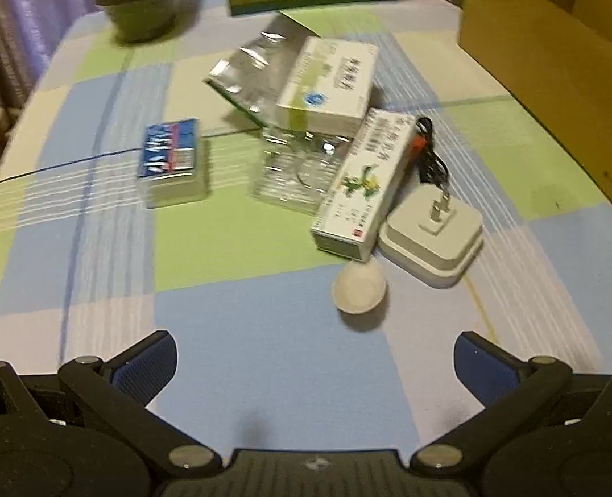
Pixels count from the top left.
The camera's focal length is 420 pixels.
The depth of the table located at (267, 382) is 249 mm.
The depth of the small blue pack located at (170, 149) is 340 mm.
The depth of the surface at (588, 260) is 290 mm.
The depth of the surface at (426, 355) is 254 mm.
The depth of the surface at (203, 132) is 398 mm.
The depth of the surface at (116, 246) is 317 mm.
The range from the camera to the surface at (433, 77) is 450 mm.
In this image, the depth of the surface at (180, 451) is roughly 63 mm.
